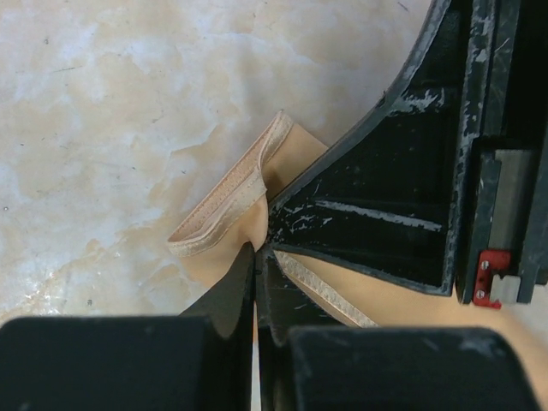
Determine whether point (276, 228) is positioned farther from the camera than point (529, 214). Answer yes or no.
Yes
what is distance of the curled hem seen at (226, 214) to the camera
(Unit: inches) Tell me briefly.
It's 6.0 inches away.
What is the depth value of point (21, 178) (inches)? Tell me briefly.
6.4 inches or so.
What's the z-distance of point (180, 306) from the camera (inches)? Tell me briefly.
About 6.8 inches.
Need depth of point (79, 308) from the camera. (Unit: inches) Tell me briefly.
I'd estimate 6.5 inches.
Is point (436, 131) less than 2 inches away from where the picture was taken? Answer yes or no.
No
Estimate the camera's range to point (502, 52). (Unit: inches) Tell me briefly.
I'd say 3.8 inches.
